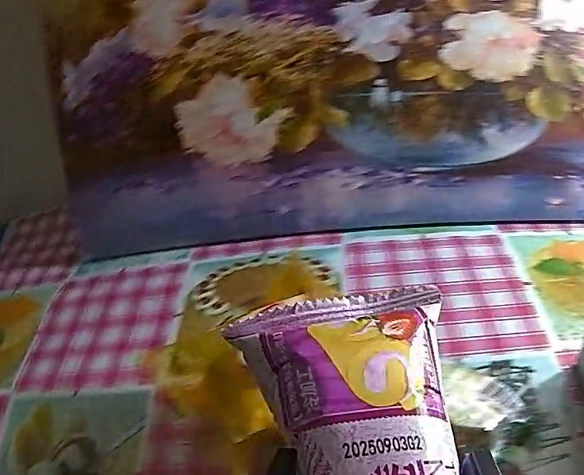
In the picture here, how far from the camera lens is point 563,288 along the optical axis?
0.307 m

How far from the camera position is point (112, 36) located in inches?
14.02

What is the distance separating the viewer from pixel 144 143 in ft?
1.262

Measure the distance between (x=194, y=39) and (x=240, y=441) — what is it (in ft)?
0.958

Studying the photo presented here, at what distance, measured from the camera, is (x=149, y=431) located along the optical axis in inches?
10.39

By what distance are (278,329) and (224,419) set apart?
0.096 meters

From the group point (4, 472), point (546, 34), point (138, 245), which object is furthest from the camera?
point (138, 245)

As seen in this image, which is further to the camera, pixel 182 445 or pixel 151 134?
pixel 151 134

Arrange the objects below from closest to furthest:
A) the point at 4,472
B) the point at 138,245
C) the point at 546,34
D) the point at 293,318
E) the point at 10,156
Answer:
1. the point at 293,318
2. the point at 4,472
3. the point at 546,34
4. the point at 138,245
5. the point at 10,156

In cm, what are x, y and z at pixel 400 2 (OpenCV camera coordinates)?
(7.1, -17.9, 33.0)

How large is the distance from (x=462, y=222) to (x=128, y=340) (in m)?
0.274

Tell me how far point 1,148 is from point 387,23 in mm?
443

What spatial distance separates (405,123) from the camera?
36.1 centimetres

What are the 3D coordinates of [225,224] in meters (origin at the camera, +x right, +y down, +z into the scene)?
(-0.055, -0.012, 0.402)

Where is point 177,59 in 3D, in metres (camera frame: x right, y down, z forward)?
(-0.093, -0.141, 0.360)

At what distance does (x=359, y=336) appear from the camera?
0.398ft

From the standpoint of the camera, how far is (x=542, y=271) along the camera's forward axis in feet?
1.064

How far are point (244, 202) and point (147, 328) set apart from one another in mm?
126

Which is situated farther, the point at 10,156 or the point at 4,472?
the point at 10,156

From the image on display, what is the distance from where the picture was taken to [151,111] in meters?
0.376

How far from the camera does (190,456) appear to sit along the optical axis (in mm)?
246

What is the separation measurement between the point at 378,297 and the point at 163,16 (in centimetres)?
31.0

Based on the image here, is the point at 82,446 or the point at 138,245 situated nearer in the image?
the point at 82,446
